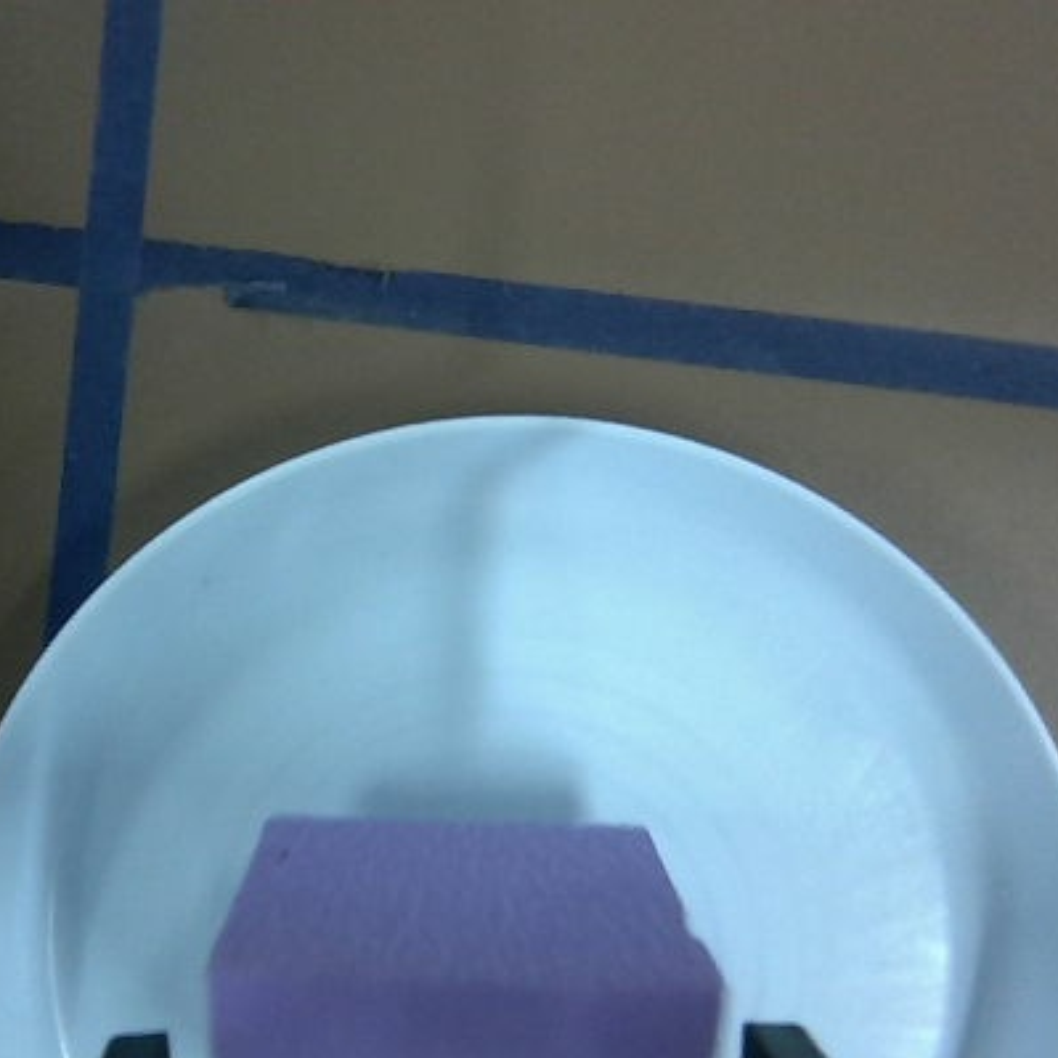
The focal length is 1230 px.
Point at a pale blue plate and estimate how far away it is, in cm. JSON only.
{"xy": [568, 661], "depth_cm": 21.5}
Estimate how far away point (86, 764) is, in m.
0.215
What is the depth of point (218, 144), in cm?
21.6
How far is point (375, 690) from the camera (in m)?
0.217
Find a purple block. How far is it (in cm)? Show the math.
Pixel: (460, 1019)
Edge pixels: (210, 1046), (717, 1046)
Span in the image = 717 - 210 = 507 px
Real span ≈ 6.8 cm
Distance from the camera = focal length × real span / span in the image = 1230 × 6.8 / 507 = 16.5 cm
